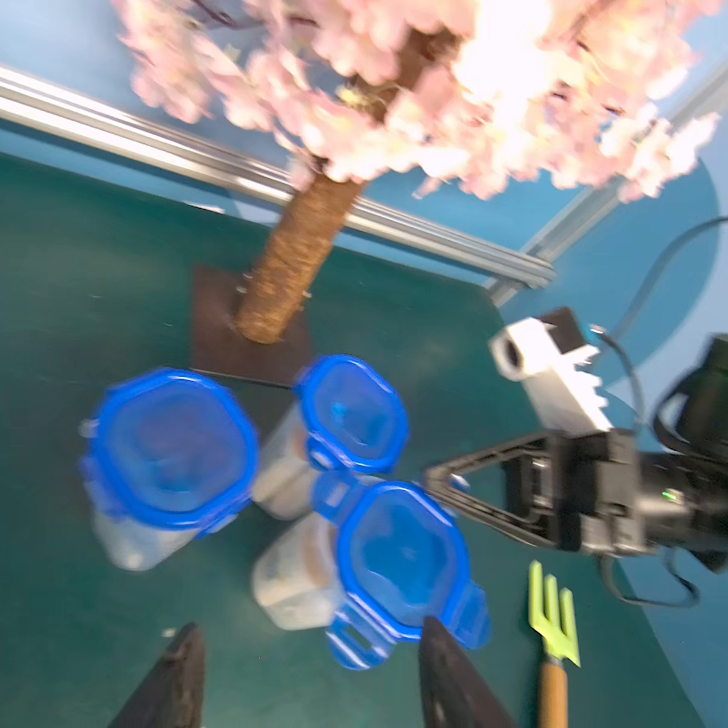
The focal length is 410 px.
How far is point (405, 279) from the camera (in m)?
0.656
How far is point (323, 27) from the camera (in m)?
0.233
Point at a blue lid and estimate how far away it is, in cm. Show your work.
Location: (349, 405)
Opposite edges: (339, 355), (366, 473)
Size in the image = √((366 − 339)² + (473 − 355)²) = 121 px
Physical size ≈ 8.1 cm
Distance from the camera = focal length × physical size / size in the image = 410 × 8.1 / 121 = 27.4 cm
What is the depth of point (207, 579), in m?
0.327
